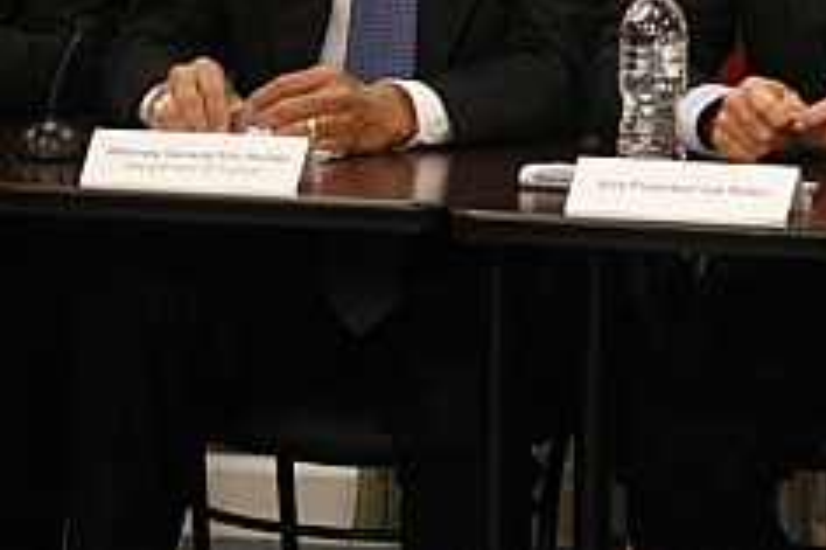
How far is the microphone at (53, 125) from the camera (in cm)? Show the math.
Edges: (89, 25), (23, 158)
Actual size parallel to the image plane ≈ 19.6 cm
Size in the image = √((89 − 23)² + (158 − 25)²) = 148 px
Focal length ≈ 5710 px
Distance = focal length × actual size / size in the image = 5710 × 19.6 / 148 = 756.2 cm
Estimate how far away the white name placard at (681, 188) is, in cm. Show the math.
Edges: (568, 188), (795, 199)
Actual size parallel to the image plane ≈ 27.7 cm
Size in the image = √((795 − 568)² + (199 − 188)²) = 227 px
Distance = focal length × actual size / size in the image = 5710 × 27.7 / 227 = 696.8 cm
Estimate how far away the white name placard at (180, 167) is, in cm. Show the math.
Edges: (84, 156), (306, 165)
Actual size parallel to the image plane ≈ 27.9 cm
Size in the image = √((306 − 84)² + (165 − 156)²) = 222 px
Distance = focal length × actual size / size in the image = 5710 × 27.9 / 222 = 717.6 cm
